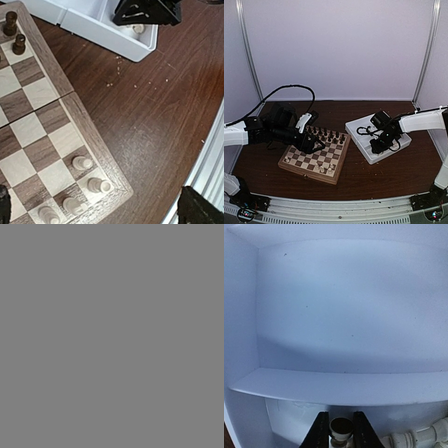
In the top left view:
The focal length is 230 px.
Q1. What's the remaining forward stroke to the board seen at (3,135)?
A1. 11.4 centimeters

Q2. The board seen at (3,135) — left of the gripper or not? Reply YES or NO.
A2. YES

